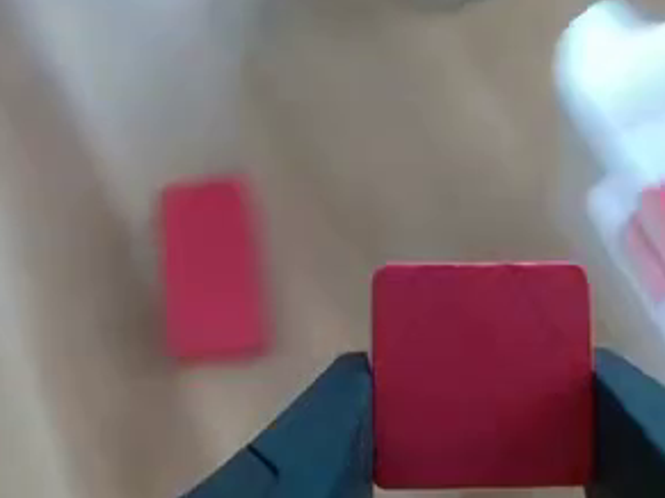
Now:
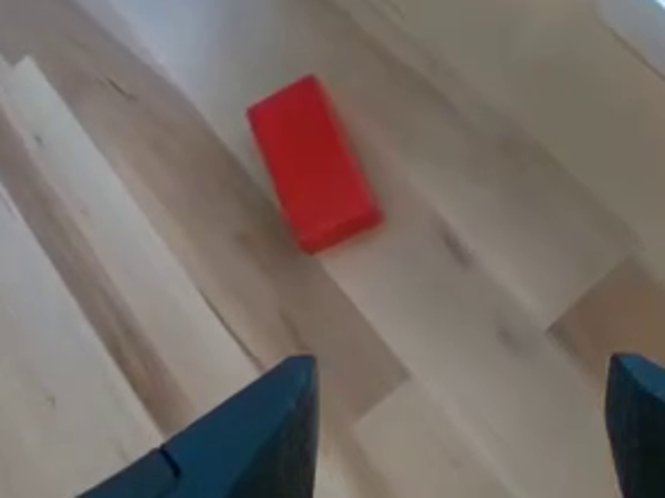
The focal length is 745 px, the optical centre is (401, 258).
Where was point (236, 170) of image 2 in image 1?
[124, 245]
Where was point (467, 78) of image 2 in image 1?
[398, 234]
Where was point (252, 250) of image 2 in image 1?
[111, 340]
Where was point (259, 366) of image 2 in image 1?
[72, 476]
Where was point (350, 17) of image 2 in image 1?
[300, 129]
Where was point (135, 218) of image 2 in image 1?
out of view
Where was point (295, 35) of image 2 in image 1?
[237, 127]
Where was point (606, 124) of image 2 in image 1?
hidden
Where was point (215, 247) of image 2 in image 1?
[70, 324]
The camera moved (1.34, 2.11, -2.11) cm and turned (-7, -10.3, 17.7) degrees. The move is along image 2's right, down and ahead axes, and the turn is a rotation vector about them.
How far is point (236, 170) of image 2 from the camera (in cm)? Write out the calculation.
Same point in image 1: (124, 245)
Lens distortion: small
With the camera's turn undone = (124, 245) rotated by (7, 10.3, -17.7) degrees = (261, 219)
Parallax in y = 219 - 170 = 49 px
Pixels from centre = 219 - 258 = -39 px
Depth = (focal length * move down - pixels from centre * move ahead) / parallax = (745 * 2.11 - (-39) * (-2.11)) / 49 = (1571.95 - 82.29) / 49 = 1489.66 / 49 = 30.4 cm
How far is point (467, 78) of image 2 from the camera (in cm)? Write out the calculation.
Same point in image 1: (398, 234)
Lens distortion: small
With the camera's turn undone = (398, 234) rotated by (7, 10.3, -17.7) degrees = (510, 123)
Parallax in y = 123 - 78 = 45 px
Pixels from centre = 123 - 258 = -135 px
Depth = (focal length * move down - pixels from centre * move ahead) / parallax = (745 * 2.11 - (-135) * (-2.11)) / 45 = (1571.95 - 284.85) / 45 = 1287.1 / 45 = 28.6 cm
